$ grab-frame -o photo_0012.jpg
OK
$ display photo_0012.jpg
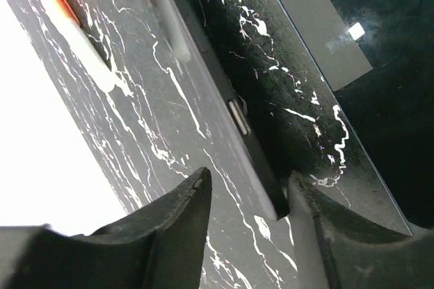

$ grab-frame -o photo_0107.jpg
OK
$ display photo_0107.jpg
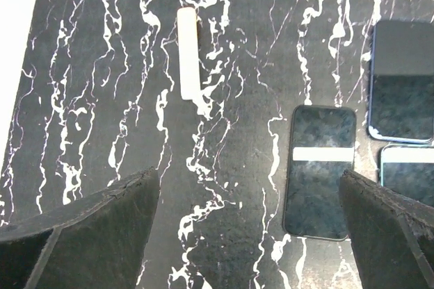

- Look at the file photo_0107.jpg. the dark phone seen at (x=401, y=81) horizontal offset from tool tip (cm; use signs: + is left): -17.3
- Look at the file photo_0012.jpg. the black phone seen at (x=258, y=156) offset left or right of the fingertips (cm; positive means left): -0.5
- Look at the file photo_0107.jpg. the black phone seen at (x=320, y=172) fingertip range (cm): 20.1
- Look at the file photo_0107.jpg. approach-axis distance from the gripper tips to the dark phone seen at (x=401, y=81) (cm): 18.8
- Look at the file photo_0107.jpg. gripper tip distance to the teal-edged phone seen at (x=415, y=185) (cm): 24.7
